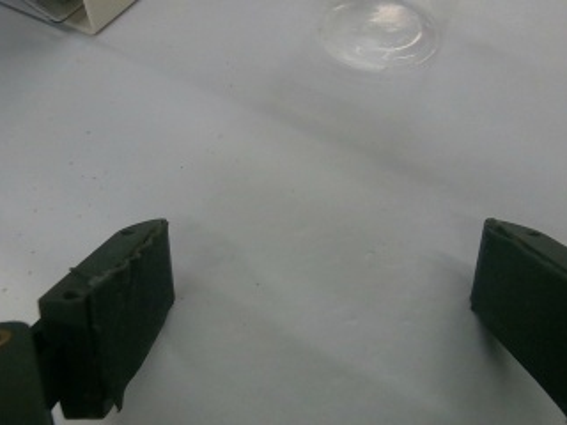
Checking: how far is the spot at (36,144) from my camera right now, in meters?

Depth: 0.13 meters.

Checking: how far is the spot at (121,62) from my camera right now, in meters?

Depth: 0.15 meters.

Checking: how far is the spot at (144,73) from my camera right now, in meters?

Depth: 0.14 meters.

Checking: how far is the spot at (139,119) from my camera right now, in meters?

Depth: 0.13 meters.

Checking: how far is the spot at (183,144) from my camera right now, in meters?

Depth: 0.13 meters.

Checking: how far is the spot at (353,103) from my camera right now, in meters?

Depth: 0.14 meters.

